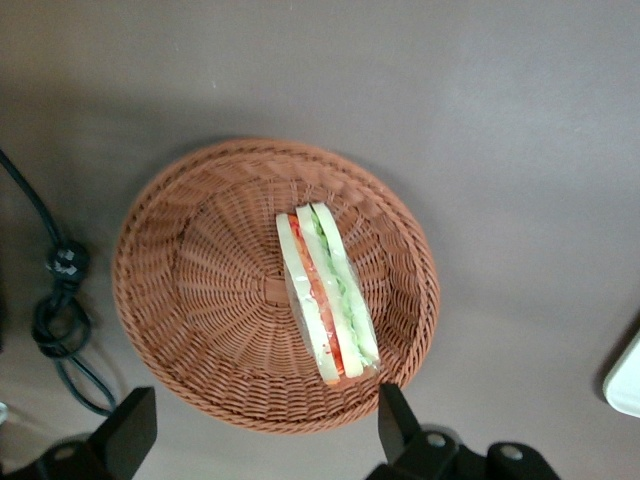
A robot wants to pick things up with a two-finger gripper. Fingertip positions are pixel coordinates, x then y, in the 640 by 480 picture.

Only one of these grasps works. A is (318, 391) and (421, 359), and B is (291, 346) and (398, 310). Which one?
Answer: B

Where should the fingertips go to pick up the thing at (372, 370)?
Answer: [[292, 294], [385, 357]]

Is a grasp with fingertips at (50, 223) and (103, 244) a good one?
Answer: No

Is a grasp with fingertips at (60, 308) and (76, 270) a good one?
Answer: No

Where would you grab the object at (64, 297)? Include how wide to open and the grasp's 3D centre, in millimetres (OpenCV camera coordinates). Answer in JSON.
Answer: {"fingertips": [[38, 289], [90, 305]], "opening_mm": 59, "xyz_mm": [-280, 57, 419]}

